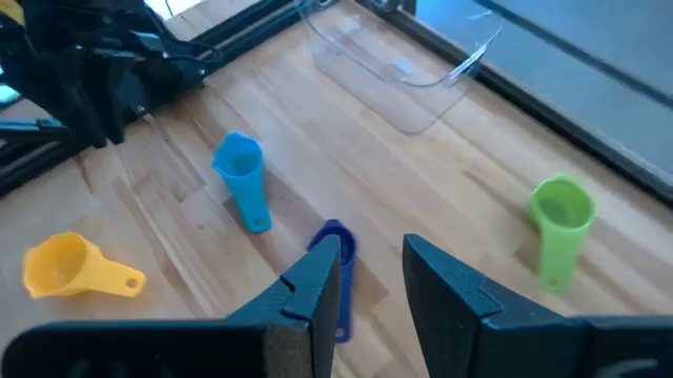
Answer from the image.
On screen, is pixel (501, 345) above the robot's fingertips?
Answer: no
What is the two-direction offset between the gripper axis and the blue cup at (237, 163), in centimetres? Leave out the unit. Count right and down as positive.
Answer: -15.9, 7.7
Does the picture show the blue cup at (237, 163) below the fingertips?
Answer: no
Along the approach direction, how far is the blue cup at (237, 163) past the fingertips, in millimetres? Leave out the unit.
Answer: 361
